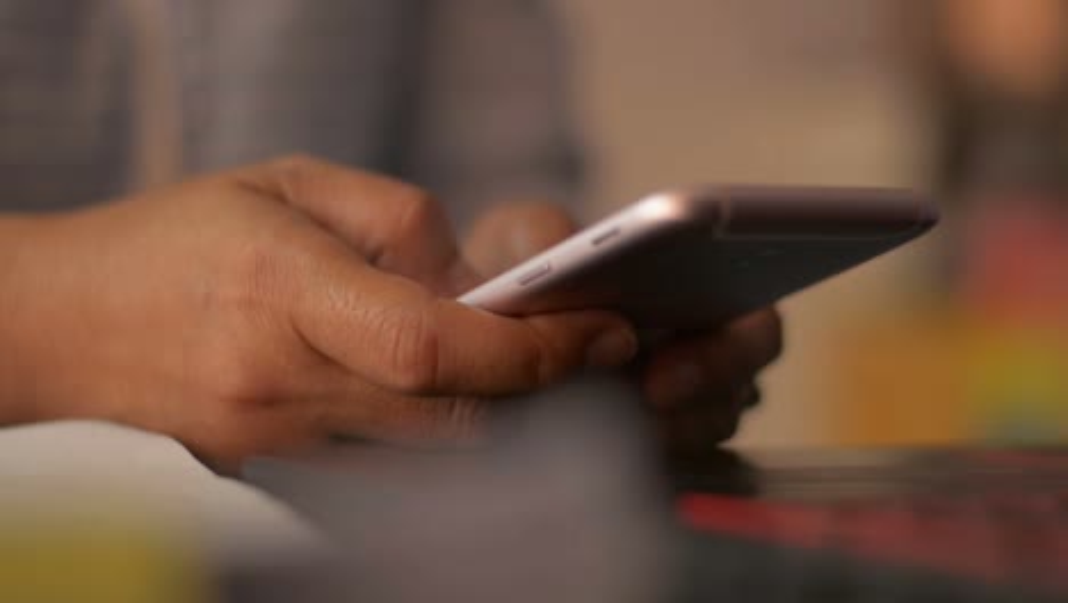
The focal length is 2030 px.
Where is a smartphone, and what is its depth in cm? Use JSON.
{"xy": [710, 252], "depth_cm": 44.5}
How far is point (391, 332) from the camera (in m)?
0.481
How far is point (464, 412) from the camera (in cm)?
50.2
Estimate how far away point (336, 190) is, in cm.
58.0
